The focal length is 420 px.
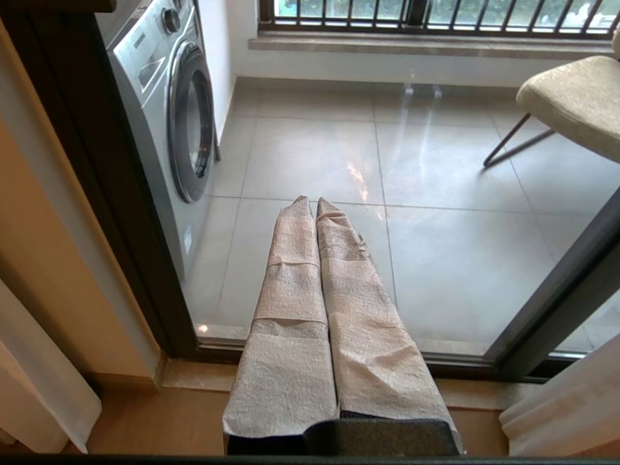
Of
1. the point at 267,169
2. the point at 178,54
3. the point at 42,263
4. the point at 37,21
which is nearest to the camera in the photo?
the point at 37,21

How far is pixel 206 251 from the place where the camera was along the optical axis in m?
1.536

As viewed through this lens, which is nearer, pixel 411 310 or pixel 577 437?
pixel 577 437

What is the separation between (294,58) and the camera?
6.706 ft

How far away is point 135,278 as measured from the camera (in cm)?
94.3

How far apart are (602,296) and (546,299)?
11.6cm

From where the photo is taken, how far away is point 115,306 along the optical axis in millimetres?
911

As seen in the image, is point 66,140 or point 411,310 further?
point 411,310

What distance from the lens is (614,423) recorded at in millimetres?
895

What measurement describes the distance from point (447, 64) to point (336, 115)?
1.888 ft

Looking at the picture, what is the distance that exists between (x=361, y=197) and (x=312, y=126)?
1.613ft

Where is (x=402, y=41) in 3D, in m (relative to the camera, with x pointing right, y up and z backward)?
(0.424, 0.878, -1.992)

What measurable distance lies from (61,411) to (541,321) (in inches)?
46.92

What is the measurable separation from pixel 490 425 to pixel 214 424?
79.2 centimetres

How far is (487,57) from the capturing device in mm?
2015

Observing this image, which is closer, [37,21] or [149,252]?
[37,21]

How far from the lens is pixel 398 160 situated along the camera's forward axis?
1.888m

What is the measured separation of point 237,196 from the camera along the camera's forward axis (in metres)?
1.717

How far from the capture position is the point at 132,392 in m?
1.216

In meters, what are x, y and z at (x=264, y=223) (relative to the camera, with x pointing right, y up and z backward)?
(-0.175, 0.033, -1.634)

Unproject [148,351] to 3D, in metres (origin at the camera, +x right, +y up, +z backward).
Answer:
(-0.442, -0.330, -1.126)

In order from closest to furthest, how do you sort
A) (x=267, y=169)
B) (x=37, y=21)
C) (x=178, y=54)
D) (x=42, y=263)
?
(x=37, y=21) → (x=42, y=263) → (x=178, y=54) → (x=267, y=169)

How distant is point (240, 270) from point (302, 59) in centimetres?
114.1
